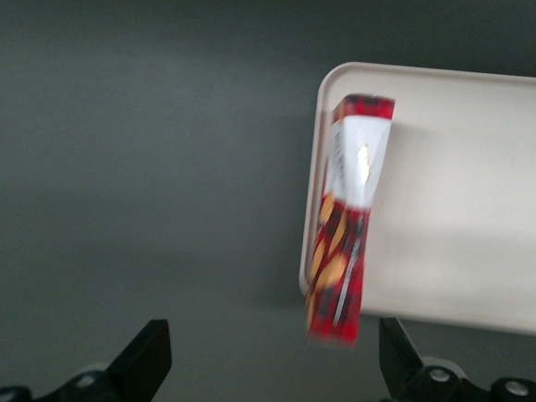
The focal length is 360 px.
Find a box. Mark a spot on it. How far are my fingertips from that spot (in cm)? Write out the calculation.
Where the fingertips would meet: at (271, 322), depth: about 16.3 cm
Box: at (344, 222), depth: about 31.4 cm
Ahead = object depth - fingertip depth = 31.4 - 16.3 = 15.1 cm
Right of the fingertips: about 5.2 cm
Down from the fingertips: about -3.9 cm
Total distance = sqrt(ahead^2 + right^2 + down^2) = sqrt(15.1^2 + 5.2^2 + (-3.9)^2) = 16.4 cm
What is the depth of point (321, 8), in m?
0.37
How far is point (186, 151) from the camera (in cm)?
40.8
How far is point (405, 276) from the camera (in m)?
0.40
